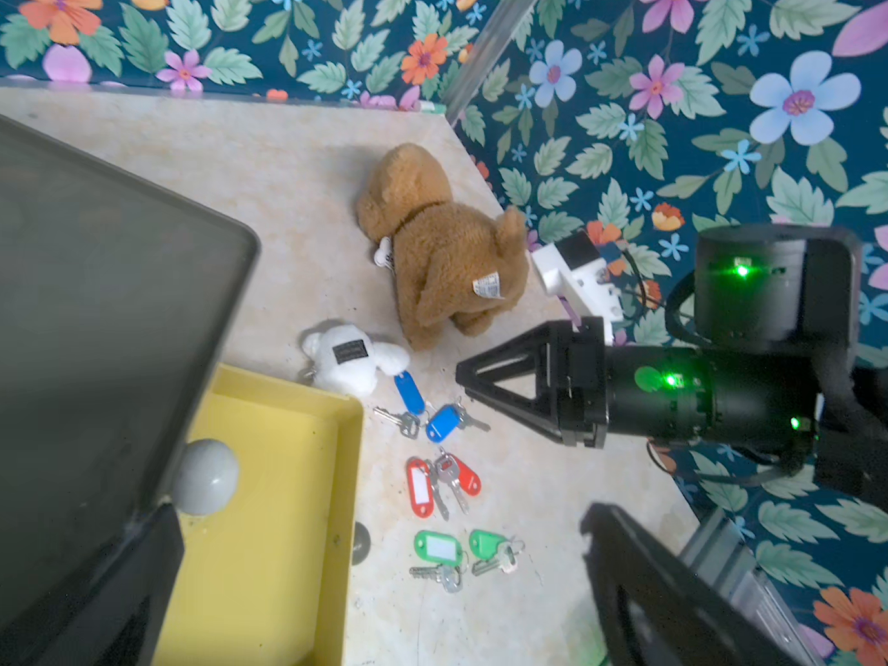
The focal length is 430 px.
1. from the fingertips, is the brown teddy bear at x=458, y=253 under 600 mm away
yes
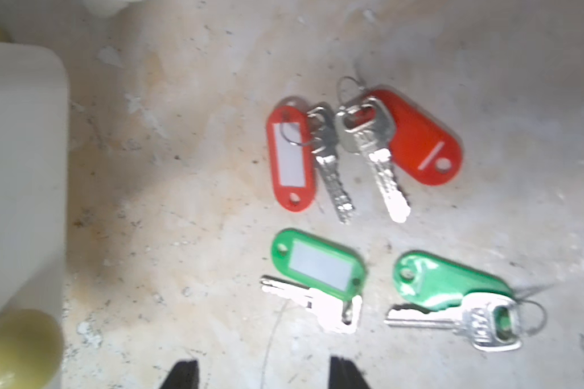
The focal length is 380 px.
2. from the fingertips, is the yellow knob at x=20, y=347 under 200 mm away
yes
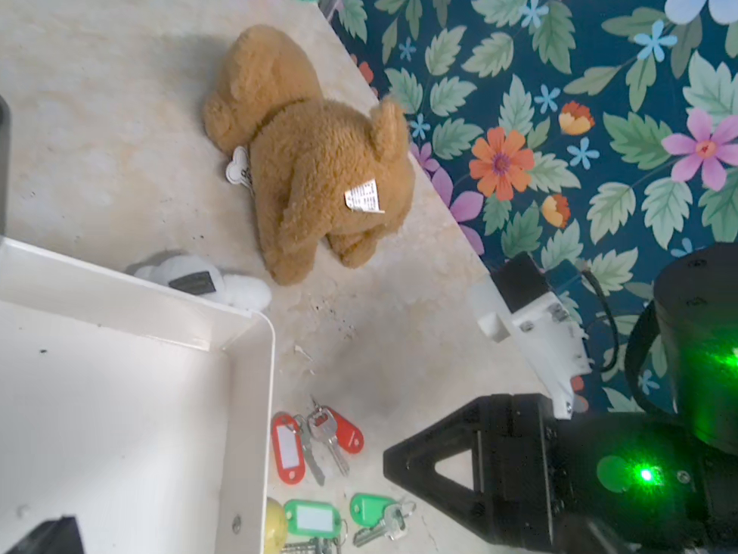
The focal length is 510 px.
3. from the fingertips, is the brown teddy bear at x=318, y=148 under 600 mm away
yes
